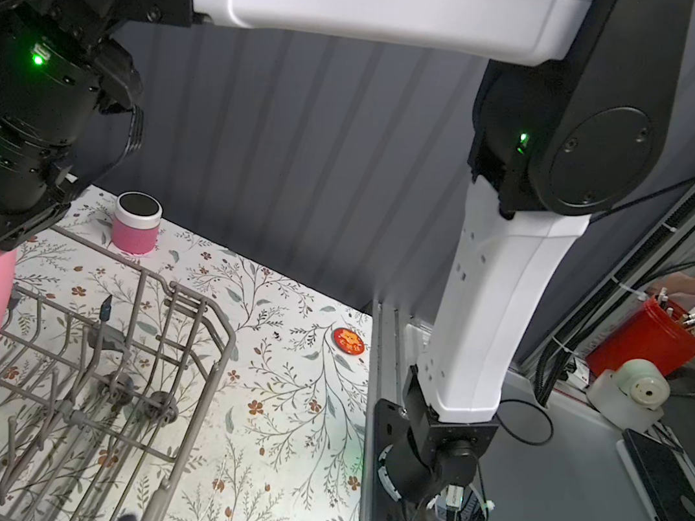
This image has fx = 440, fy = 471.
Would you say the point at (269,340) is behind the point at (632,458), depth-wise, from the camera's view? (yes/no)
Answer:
No
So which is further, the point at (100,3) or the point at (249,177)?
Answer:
The point at (249,177) is further.
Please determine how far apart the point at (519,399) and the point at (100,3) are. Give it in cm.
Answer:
Best guess: 73.0 cm.
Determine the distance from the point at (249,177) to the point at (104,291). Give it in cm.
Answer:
The distance is about 27.4 cm.
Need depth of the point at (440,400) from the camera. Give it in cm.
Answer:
Maybe 38.8 cm.
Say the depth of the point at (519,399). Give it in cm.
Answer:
Its depth is about 72.6 cm.
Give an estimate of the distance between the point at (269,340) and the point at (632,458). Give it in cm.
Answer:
Estimated: 57.0 cm.
